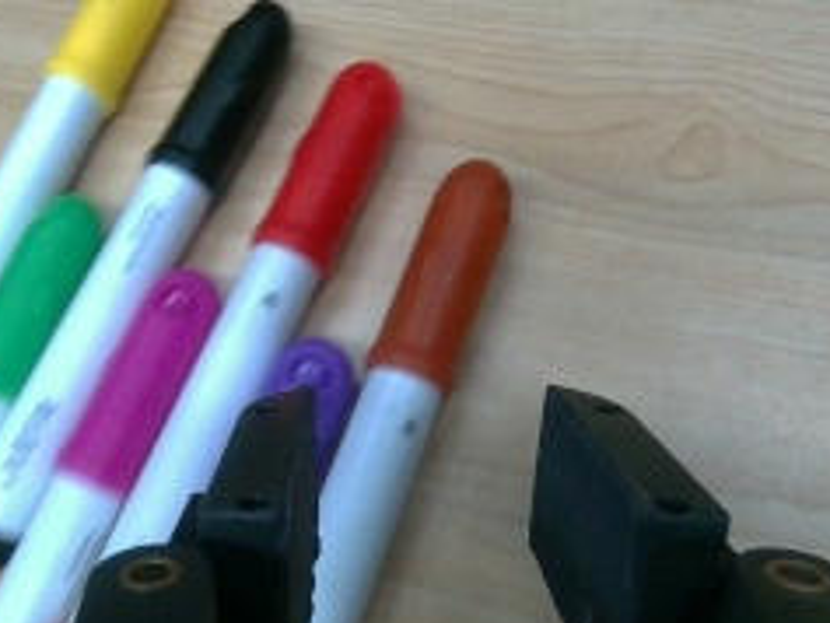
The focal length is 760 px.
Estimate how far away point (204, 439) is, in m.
0.141
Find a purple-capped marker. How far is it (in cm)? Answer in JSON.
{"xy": [99, 463], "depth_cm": 14.3}
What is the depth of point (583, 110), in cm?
16.0
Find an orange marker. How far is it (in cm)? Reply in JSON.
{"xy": [460, 243], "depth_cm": 14.1}
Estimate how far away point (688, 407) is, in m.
0.140
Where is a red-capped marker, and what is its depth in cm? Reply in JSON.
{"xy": [306, 229], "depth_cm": 14.8}
